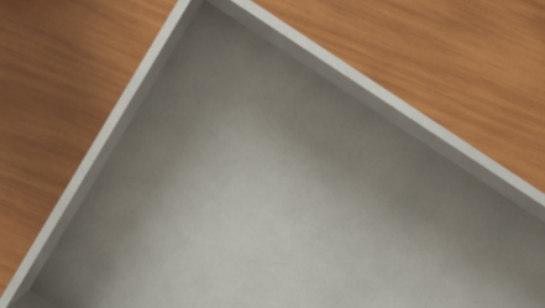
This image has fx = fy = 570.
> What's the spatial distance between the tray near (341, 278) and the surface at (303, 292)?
roughly 0.014 m
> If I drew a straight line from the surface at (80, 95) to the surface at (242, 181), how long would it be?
roughly 0.060 m
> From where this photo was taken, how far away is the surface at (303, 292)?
roughly 0.191 m
